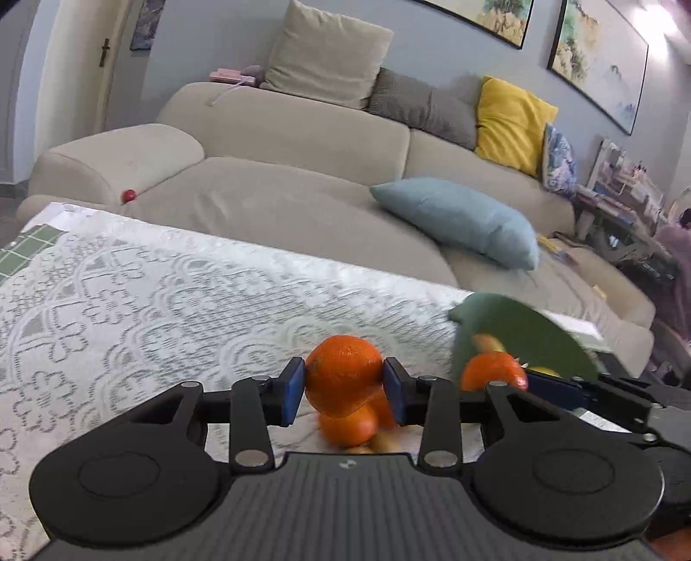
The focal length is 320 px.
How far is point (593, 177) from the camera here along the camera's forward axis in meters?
1.41

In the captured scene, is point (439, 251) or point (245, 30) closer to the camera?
point (439, 251)

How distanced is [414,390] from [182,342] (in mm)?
253

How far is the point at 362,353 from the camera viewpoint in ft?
0.48

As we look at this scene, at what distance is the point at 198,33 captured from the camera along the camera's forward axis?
0.98m

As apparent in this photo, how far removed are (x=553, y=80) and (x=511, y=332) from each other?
1620mm

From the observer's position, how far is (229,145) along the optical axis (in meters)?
1.05

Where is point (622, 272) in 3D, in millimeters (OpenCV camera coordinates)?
(1476, -83, 1251)

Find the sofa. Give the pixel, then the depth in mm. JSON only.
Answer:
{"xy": [302, 142], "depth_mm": 1092}

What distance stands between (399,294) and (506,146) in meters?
1.15

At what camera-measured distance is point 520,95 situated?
1131 millimetres

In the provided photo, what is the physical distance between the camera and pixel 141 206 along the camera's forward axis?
54.2 centimetres

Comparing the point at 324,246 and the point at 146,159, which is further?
the point at 146,159

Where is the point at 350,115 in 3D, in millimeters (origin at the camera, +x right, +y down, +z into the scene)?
(13, -670, 1120)

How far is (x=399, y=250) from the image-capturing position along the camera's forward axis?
655 mm

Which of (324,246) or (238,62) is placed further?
(238,62)

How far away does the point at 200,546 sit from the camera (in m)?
0.04

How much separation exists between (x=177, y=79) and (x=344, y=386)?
1.55 m
